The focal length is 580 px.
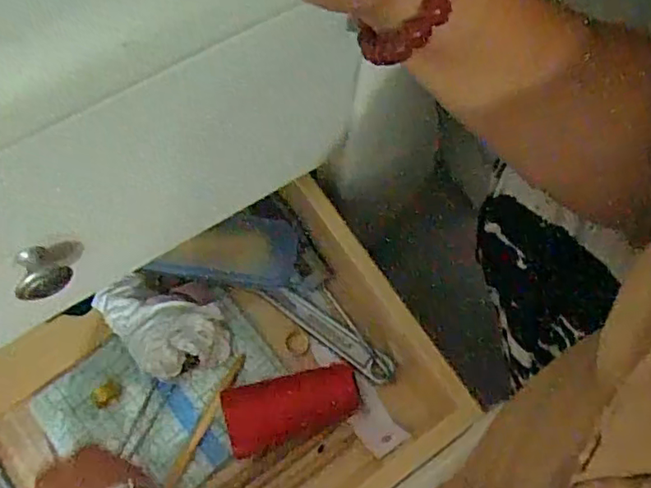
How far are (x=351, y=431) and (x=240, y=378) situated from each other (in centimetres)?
9.7

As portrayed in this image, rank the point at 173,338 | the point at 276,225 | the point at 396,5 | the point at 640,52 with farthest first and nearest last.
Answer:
1. the point at 276,225
2. the point at 173,338
3. the point at 640,52
4. the point at 396,5

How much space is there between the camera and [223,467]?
1.425 feet

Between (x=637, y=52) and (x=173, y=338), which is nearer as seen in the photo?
(x=637, y=52)

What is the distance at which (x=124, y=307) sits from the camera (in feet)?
1.431

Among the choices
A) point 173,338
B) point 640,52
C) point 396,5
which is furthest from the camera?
point 173,338

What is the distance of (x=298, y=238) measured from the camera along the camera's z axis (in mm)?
466

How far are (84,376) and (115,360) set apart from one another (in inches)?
1.03

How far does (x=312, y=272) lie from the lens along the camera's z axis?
474 millimetres

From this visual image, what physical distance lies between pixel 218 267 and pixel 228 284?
0.054 ft

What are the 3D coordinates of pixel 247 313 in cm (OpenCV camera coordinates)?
(-6.4, 5.7, 47.2)

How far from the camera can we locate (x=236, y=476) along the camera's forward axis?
43.3cm

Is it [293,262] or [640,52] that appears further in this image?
[293,262]

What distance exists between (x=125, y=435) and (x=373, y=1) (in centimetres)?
37.8

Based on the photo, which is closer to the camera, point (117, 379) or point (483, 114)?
point (483, 114)

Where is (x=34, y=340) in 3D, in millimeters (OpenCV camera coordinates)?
(-230, 76, 456)

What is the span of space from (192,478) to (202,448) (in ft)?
0.072

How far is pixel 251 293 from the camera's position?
47.2 cm

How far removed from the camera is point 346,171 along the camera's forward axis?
1.302 ft

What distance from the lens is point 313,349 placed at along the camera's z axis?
0.473 metres

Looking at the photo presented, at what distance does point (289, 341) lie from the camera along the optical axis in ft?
1.553

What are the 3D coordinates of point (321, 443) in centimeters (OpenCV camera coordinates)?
(-0.3, 15.4, 44.5)

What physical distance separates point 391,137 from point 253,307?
7.38 inches
